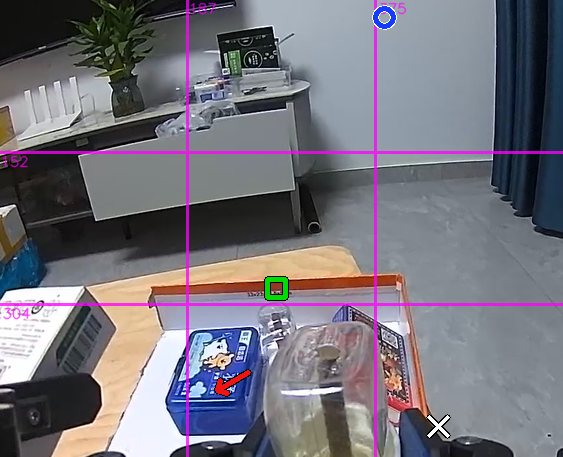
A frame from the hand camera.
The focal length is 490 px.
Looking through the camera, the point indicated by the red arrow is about 0.3 m away.
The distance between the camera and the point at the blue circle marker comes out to 1.6 m.
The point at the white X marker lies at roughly 0.8 m from the camera.
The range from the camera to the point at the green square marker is 0.4 m.
